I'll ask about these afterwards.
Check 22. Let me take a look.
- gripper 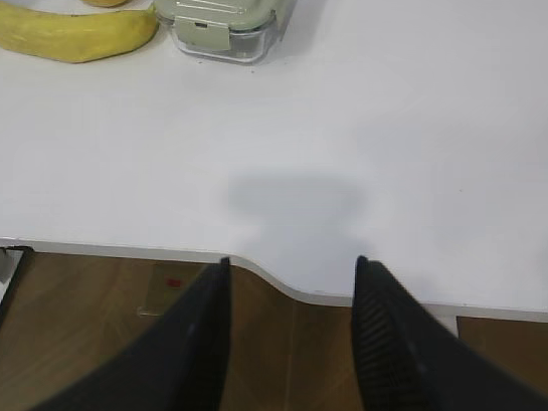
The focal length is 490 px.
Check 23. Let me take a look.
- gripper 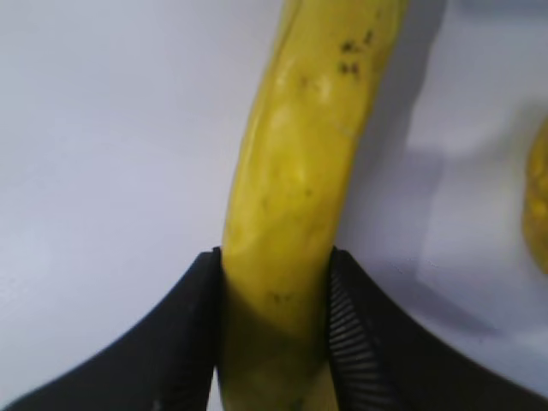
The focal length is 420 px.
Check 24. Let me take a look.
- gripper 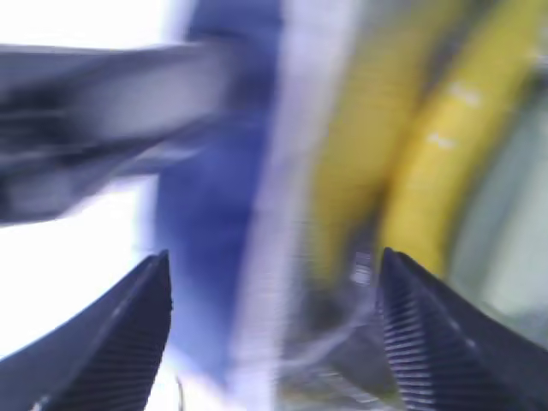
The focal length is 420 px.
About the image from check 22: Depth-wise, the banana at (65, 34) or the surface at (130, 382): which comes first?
the surface at (130, 382)
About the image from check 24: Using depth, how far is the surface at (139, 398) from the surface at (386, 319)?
68 mm
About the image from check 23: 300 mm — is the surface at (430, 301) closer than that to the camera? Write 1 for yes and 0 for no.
1
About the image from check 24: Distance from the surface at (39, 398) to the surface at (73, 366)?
Roughly 11 mm.
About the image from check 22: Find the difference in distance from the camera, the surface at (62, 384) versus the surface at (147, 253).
Roughly 779 mm.
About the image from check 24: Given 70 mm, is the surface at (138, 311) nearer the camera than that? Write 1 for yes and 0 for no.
0
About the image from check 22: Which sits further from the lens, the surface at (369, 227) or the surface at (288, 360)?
I think the surface at (288, 360).
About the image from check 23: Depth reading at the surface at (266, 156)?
That's 105 mm.
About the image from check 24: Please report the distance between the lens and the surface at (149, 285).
It's about 105 mm away.
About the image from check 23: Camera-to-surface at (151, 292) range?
Around 155 mm.
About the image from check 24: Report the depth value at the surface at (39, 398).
Maybe 59 mm.
